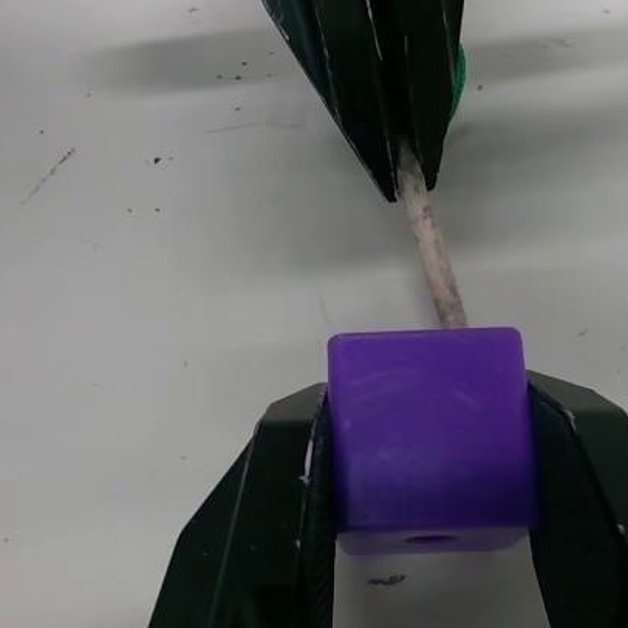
- the purple block measured width: 2.6cm.
- lens-to-purple block distance: 8.0cm.
